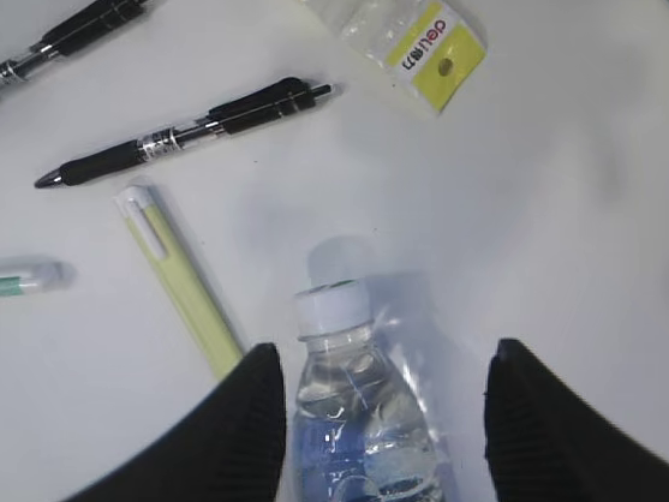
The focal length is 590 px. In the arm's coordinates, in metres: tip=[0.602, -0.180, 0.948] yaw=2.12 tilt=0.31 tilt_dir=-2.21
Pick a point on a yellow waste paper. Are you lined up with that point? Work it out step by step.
Yellow waste paper: pixel (402, 27)
Going straight down, the gripper lands at: (414, 243)
Offset right in the picture ≈ -0.005 m
Offset up in the picture ≈ 0.096 m
Picture right, in the arm's axes = (cos(yaw), sin(yaw)) = (cos(2.12), sin(2.12)) = (-0.522, 0.853)
Picture up, in the arm's axes = (-sin(yaw), cos(yaw)) = (-0.853, -0.522)
Move = offset right × picture right + offset up × picture up = -0.005 × (-0.522, 0.853) + 0.096 × (-0.853, -0.522) = (-0.079, -0.054) m
New position = tip + move = (0.602, -0.180) + (-0.079, -0.054) = (0.523, -0.234) m
Length of the move = √((-0.079)² + (-0.054)²) = 0.096 m
Lined up (within 0.02 m)? 0.096 ≥ 0.02, so no
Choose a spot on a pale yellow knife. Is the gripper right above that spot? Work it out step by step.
Pale yellow knife: pixel (181, 294)
Going straight down, the gripper lands at: (414, 243)
Offset right in the picture ≈ -0.107 m
Offset up in the picture ≈ -0.024 m
Picture right, in the arm's axes = (cos(yaw), sin(yaw)) = (cos(2.12), sin(2.12)) = (-0.522, 0.853)
Picture up, in the arm's axes = (-sin(yaw), cos(yaw)) = (-0.853, -0.522)
Move = offset right × picture right + offset up × picture up = -0.107 × (-0.522, 0.853) + (-0.024) × (-0.853, -0.522) = (0.076, -0.079) m
New position = tip + move = (0.602, -0.180) + (0.076, -0.079) = (0.678, -0.259) m
Length of the move = √(0.076² + (-0.079)²) = 0.110 m
Lined up (within 0.02 m)? 0.110 ≥ 0.02, so no
